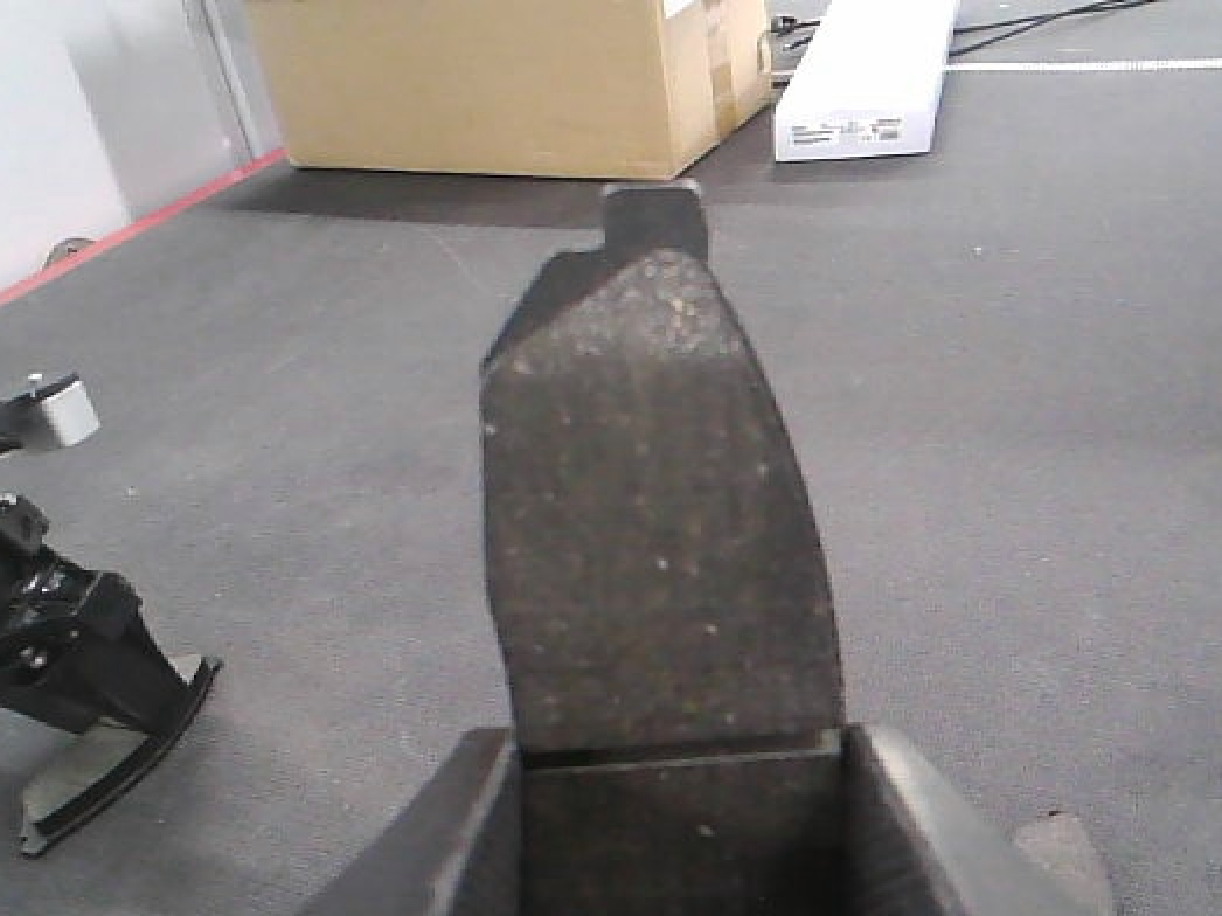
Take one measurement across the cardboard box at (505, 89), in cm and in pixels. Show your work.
Real size ~ 50.2 cm
Endpoints: (272, 89), (767, 89)
Apparent size = 767 - 272 = 495 px
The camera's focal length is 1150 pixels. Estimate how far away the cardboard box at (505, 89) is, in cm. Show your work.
Depth = focal length * real size / apparent size = 1150 * 50.2 / 495 = 116.6 cm
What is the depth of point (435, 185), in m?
1.134
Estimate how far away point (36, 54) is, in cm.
106.7
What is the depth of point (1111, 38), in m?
1.264
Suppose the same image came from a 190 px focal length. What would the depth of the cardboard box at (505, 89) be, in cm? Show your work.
Depth = focal length * real size / apparent size = 190 * 50.2 / 495 = 19.3 cm
